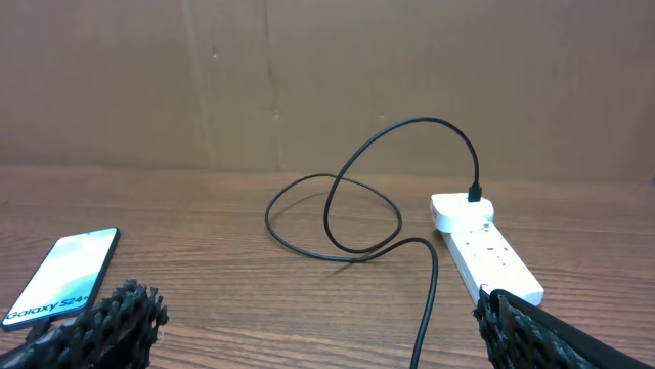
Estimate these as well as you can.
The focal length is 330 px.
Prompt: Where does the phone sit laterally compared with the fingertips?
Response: 11.3 inches to the left.

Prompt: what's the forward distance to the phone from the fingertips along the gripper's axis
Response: About 7.9 inches.

